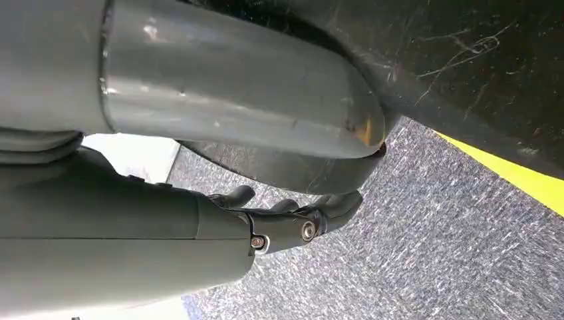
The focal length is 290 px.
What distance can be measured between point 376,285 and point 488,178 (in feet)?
0.628

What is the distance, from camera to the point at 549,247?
26.6 cm

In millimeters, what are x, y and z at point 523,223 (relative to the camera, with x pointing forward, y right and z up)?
(278, 236, -59)

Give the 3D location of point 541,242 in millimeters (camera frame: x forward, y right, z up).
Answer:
(270, 245, -76)

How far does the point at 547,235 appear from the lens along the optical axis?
0.267m

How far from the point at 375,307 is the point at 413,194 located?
162mm

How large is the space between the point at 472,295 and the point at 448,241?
0.058m

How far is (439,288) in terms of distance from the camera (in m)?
0.329

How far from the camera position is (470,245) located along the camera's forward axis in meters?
0.308

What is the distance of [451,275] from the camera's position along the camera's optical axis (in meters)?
0.320

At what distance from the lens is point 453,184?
318mm

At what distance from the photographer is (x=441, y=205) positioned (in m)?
0.327

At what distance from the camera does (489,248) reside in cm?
29.6

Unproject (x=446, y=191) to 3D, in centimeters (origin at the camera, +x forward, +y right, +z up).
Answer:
(32.3, 18.5, -3.2)

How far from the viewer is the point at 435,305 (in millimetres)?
332
